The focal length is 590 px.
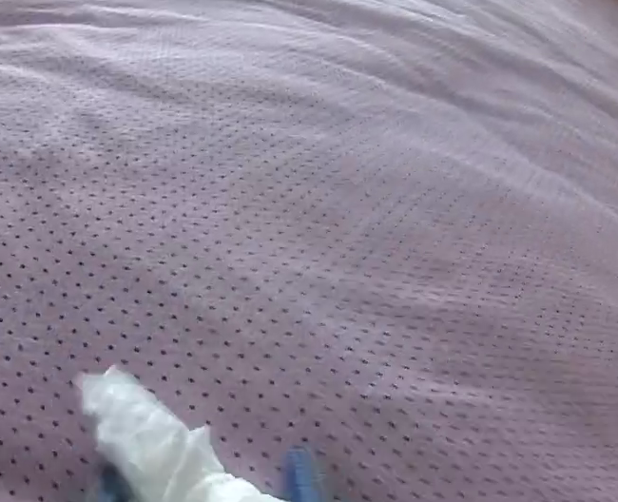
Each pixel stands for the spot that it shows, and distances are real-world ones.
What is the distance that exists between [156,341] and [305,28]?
0.800ft

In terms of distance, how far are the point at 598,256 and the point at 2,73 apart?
0.27 m

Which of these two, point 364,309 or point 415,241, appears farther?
point 415,241

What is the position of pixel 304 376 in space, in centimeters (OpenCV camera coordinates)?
(-0.1, 3.1, 14.4)

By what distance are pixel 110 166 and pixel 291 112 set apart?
0.09m

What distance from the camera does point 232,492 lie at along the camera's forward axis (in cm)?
9.7

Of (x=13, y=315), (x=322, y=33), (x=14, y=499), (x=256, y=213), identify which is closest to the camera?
(x=14, y=499)

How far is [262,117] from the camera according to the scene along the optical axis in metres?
0.23

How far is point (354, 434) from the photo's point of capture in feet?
0.44

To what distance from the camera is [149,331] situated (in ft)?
0.46

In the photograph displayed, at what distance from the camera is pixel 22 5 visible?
0.28 metres

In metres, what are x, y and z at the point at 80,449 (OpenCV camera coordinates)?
(-0.048, 0.042, 0.112)

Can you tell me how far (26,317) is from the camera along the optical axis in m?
0.13

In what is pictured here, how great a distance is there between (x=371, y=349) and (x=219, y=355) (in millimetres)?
42

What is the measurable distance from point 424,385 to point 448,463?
23 mm

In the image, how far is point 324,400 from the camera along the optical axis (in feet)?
0.46

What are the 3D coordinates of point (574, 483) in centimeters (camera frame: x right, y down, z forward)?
(7.8, 6.2, 14.5)

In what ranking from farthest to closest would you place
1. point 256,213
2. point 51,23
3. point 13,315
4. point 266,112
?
point 51,23
point 266,112
point 256,213
point 13,315

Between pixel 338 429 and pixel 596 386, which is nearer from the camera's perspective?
pixel 338 429

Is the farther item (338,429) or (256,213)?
(256,213)

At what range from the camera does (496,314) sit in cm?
18.5

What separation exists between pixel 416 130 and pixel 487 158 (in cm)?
3.6

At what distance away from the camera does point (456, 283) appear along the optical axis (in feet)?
0.62
